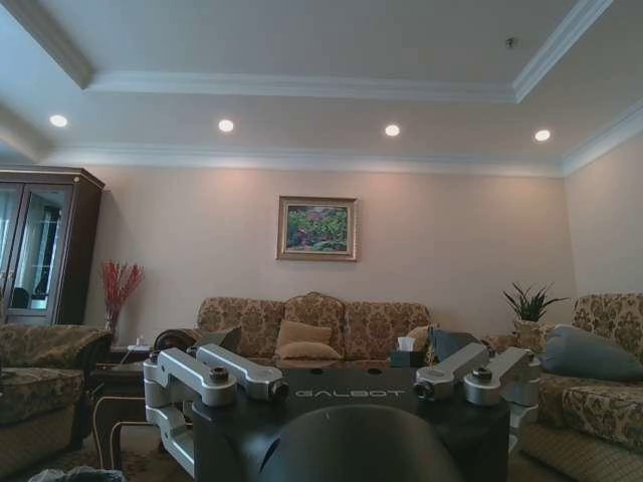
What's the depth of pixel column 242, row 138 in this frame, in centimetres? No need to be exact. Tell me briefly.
The depth of pixel column 242, row 138 is 392 cm.
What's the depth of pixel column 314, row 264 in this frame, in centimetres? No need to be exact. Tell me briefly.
The depth of pixel column 314, row 264 is 388 cm.
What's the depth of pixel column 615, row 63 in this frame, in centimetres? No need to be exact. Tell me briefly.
The depth of pixel column 615, row 63 is 272 cm.
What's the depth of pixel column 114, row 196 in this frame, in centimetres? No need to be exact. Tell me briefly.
The depth of pixel column 114, row 196 is 399 cm.
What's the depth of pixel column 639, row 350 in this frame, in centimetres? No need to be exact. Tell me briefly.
The depth of pixel column 639, row 350 is 211 cm.
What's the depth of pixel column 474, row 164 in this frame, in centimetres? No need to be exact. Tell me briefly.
The depth of pixel column 474, row 164 is 416 cm.
